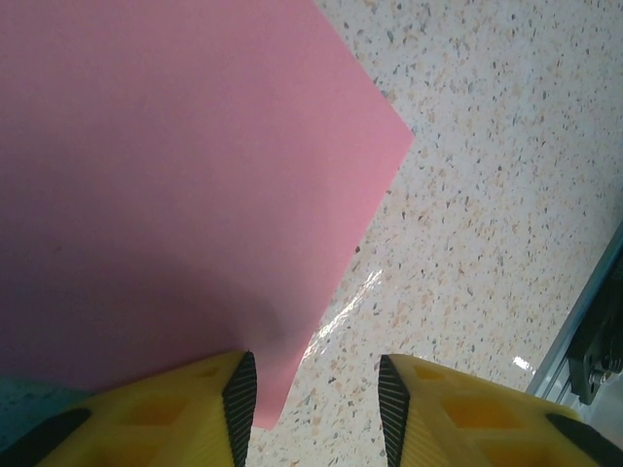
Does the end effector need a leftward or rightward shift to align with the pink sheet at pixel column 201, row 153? Left, that's it.
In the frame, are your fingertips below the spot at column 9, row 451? No.
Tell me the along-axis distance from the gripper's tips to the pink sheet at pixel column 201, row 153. 9 millimetres more.
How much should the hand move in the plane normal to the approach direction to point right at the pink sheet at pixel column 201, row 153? Move 24 millimetres to the left and 52 millimetres up.
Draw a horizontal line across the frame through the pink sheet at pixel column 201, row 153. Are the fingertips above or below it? In the frame, the fingertips are below the pink sheet at pixel column 201, row 153.
